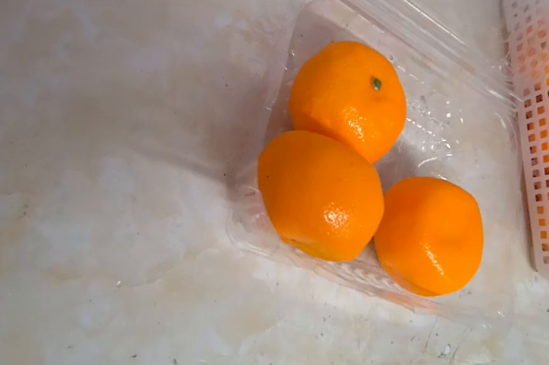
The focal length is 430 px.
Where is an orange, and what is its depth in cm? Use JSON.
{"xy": [322, 192], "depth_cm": 21.8}
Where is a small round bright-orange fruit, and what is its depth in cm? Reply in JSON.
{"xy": [428, 237], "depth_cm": 26.5}
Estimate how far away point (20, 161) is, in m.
0.200
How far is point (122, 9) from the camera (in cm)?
23.6
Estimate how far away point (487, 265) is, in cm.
36.5
